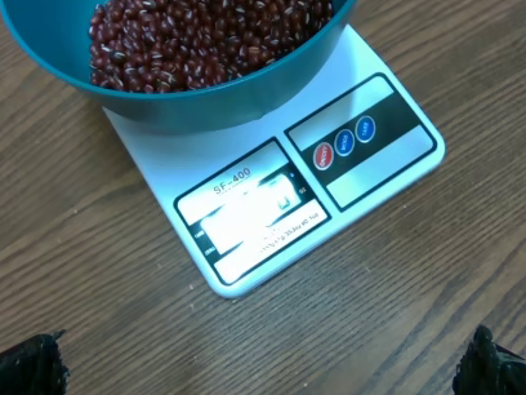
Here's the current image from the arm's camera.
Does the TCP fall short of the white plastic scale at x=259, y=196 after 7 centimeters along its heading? Yes.
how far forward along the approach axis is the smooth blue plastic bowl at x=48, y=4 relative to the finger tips 16.1 centimeters along the approach axis.
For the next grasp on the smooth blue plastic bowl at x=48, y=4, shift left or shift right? Left, I think.
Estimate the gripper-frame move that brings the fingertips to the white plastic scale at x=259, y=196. Move the gripper 0.4 centimeters left, 2.1 centimeters down and 13.8 centimeters forward.
